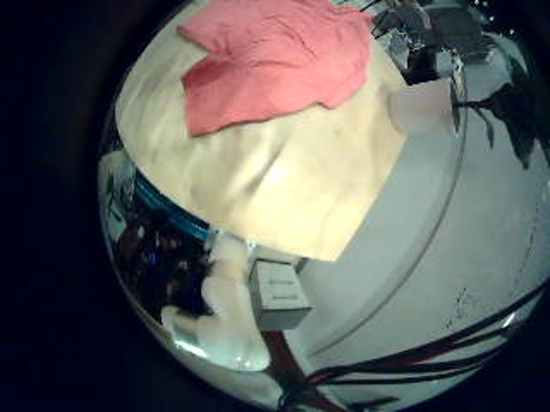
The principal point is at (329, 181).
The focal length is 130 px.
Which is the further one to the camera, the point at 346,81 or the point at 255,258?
the point at 255,258

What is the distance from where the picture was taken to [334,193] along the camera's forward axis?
1.182ft

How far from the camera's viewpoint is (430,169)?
2.458 feet

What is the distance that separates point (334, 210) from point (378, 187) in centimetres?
19.1

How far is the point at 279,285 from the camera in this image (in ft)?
2.782

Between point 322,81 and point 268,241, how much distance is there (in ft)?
1.392

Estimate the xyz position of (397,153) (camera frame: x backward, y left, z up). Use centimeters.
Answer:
(-46.3, -26.5, 10.9)

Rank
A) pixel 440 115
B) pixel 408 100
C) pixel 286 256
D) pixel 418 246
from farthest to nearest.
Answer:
pixel 286 256
pixel 418 246
pixel 408 100
pixel 440 115

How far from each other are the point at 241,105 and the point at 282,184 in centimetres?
18.9

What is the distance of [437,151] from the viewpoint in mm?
751

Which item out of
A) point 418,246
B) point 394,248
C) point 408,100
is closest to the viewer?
point 408,100

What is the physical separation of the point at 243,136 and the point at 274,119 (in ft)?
0.241

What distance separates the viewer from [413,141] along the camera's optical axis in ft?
3.085

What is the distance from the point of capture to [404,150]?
970 millimetres

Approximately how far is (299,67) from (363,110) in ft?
0.687

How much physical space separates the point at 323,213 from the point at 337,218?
5.6 cm

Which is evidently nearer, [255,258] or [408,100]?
[408,100]

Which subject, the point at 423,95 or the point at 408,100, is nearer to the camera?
the point at 423,95

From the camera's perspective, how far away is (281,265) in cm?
108.7

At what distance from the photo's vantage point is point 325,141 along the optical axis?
31.2 cm

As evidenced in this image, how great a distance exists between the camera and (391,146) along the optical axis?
17.07 inches

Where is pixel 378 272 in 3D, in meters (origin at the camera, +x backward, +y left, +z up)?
(-0.685, -0.311, -0.579)

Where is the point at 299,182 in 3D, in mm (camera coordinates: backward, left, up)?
(-305, 73, -3)
